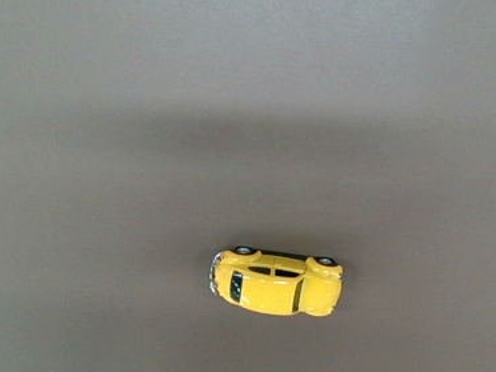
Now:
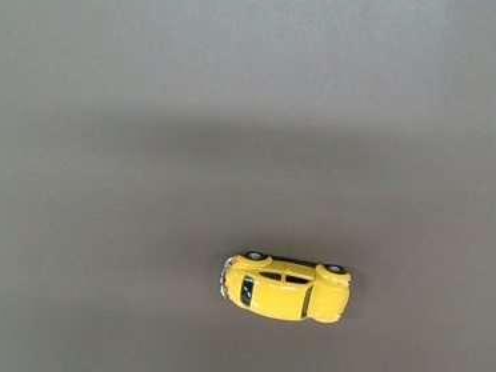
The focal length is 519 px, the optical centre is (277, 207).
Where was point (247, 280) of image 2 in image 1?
[236, 275]
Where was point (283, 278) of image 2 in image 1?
[272, 272]
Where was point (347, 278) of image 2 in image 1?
[338, 270]
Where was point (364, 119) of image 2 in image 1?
[350, 107]
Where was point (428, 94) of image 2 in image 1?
[415, 78]
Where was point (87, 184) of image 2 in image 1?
[70, 183]
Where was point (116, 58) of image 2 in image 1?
[94, 52]
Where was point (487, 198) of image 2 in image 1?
[479, 184]
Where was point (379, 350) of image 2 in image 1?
[374, 342]
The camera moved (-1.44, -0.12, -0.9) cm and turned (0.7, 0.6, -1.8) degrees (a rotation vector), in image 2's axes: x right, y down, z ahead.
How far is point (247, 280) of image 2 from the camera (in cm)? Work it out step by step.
In image 1: (236, 275)
Lens distortion: small
Without the rotation = (236, 275) rotated by (-0.7, -0.6, 1.8) degrees = (228, 280)
Parallax in x = 228 − 247 = -19 px
Pixels from centre = 228 − 277 = -49 px
Depth = (focal length × move right − pixels from centre × move ahead) / parallax = (519 × (-1.44) − (-49) × (-0.9)) / (-19) = (-747.36 − 44.1) / (-19) = -791.46 / (-19) = 41.7 cm
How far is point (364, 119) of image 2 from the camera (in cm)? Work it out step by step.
In image 1: (350, 107)
Lens distortion: small
Without the rotation = (350, 107) rotated by (-0.7, -0.6, 1.8) degrees = (347, 116)
Parallax in x = 347 − 364 = -17 px
Pixels from centre = 347 − 277 = 70 px
Depth = (focal length × move right − pixels from centre × move ahead) / parallax = (519 × (-1.44) − 70 × (-0.9)) / (-17) = (-747.36 − (-63)) / (-17) = -684.36 / (-17) = 40.3 cm
